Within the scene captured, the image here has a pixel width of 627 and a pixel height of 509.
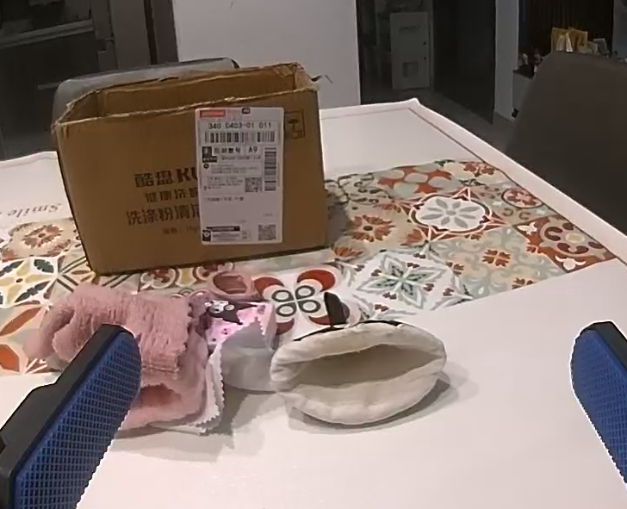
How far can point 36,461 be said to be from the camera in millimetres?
71

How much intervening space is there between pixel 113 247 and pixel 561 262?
405mm

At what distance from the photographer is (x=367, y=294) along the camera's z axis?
17.01 inches

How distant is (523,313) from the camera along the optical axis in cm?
38.8

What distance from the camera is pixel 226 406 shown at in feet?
1.10

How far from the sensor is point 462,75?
129.37 inches

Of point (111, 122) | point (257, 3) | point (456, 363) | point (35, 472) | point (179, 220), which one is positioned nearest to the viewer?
point (35, 472)

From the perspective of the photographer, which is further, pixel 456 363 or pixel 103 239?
pixel 103 239

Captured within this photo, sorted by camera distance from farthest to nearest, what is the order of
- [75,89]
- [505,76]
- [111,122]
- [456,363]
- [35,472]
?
[505,76] → [75,89] → [111,122] → [456,363] → [35,472]

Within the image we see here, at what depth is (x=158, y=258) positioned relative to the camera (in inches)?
18.76

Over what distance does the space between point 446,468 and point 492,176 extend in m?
0.42

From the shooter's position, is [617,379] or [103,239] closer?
[617,379]

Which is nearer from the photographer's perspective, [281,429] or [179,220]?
[281,429]

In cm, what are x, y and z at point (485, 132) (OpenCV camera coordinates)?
(97.8, -68.2, 285.5)

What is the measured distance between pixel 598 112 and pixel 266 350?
51.6 centimetres

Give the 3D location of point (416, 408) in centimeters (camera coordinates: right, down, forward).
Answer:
(6.3, 9.8, 32.1)

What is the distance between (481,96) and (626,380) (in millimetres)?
3345

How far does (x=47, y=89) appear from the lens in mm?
3166

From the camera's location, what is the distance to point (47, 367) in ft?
1.22

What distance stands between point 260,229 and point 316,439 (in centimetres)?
21.9

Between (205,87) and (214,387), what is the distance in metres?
0.35

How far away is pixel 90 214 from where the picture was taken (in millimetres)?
444

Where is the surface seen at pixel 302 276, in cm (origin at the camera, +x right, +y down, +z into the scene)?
(-0.9, 1.9, 46.2)
